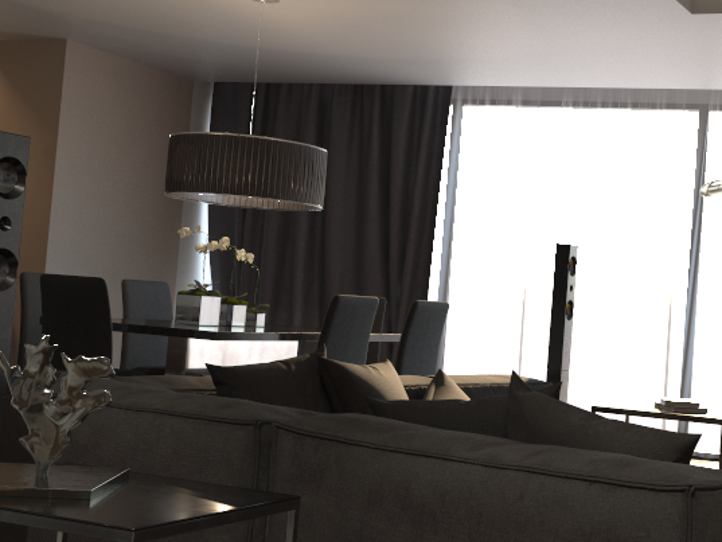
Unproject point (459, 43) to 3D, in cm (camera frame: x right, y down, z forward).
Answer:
(58, -135, 706)

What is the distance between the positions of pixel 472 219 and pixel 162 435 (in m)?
6.02

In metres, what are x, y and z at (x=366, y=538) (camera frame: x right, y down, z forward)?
(0.01, 0.54, 2.43)

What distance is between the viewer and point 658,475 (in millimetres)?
2077

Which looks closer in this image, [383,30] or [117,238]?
[383,30]

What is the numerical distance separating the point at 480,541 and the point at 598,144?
256 inches

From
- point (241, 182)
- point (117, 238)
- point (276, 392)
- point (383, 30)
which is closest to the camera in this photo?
point (276, 392)

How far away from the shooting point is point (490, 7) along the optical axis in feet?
20.0

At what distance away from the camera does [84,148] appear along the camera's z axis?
849 cm

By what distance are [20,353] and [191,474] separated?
12.8 ft

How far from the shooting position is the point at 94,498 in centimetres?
232

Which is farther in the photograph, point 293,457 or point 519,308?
point 519,308

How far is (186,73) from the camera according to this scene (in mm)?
9130

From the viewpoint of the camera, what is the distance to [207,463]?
280 centimetres

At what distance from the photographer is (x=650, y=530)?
79.9 inches

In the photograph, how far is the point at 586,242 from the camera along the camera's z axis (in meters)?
8.39

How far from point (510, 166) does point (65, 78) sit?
3.03m

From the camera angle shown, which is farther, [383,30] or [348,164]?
[348,164]

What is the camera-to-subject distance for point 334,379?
3830 millimetres

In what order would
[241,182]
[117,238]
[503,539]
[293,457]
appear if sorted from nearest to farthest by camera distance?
[503,539], [293,457], [241,182], [117,238]

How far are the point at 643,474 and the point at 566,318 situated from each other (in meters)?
3.30

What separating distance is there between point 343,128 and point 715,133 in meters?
2.81

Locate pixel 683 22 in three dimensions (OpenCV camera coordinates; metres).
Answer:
(1.64, -1.29, 5.91)
